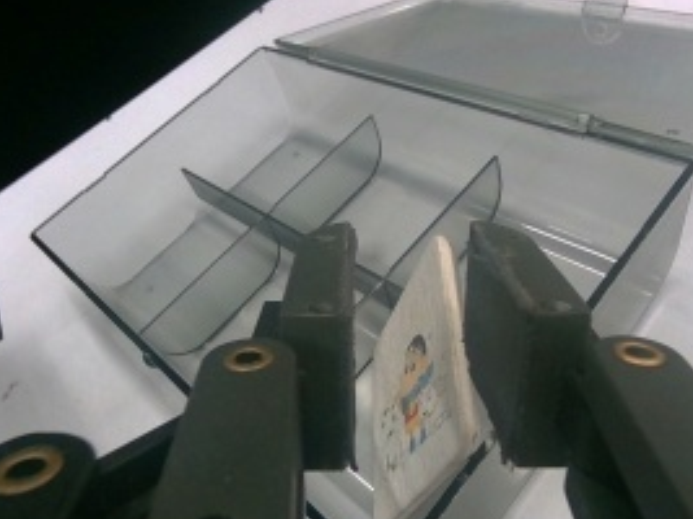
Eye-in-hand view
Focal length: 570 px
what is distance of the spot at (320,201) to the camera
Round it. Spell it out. nine inches
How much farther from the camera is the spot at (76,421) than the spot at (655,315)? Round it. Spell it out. two inches
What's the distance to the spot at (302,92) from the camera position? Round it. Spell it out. ten inches
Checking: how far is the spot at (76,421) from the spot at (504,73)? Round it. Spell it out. nine inches
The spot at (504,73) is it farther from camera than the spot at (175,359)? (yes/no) yes
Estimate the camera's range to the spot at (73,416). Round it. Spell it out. eight inches
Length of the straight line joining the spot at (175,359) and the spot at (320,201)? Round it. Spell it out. three inches
